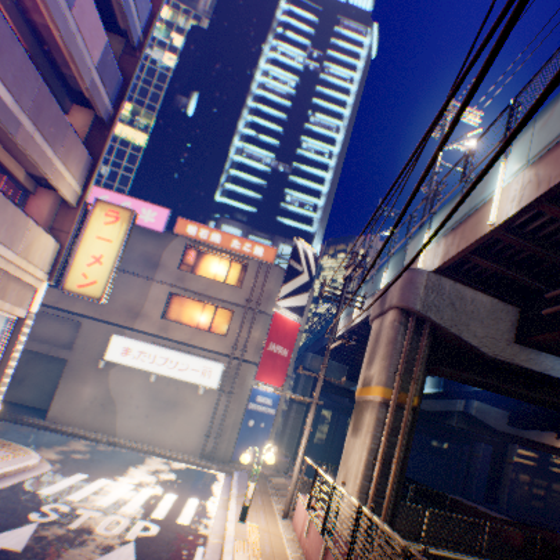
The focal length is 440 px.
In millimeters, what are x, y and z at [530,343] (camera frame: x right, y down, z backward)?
(8612, 2186, -14116)

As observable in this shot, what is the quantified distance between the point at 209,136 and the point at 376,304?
48.3 m

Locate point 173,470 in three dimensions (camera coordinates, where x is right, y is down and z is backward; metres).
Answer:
(-4.64, 8.52, -19.30)

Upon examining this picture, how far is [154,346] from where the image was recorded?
25.0 m

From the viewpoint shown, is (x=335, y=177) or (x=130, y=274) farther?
(x=335, y=177)

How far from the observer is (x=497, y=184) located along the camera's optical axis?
11.4 m

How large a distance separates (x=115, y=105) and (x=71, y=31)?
3.71 meters

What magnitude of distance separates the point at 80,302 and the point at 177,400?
747cm

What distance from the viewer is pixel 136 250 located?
87.4 ft

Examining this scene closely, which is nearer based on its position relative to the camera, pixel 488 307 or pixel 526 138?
pixel 526 138

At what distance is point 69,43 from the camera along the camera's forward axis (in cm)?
1373

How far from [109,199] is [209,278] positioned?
695cm

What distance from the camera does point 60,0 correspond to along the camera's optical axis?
1291 centimetres

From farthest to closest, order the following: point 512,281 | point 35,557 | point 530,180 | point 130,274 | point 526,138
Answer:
point 130,274 → point 512,281 → point 526,138 → point 530,180 → point 35,557

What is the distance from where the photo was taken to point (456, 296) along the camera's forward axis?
14.5 meters

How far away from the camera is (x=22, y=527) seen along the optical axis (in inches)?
369

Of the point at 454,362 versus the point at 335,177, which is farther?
the point at 335,177

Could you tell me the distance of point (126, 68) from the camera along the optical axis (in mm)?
17937

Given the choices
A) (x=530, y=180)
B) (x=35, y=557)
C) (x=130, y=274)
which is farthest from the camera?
(x=130, y=274)

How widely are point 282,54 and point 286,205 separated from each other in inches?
839

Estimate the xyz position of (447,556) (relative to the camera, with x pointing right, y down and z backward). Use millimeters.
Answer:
(6312, 10446, -14857)

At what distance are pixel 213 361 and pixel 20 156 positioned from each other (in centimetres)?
1376

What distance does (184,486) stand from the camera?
1678cm
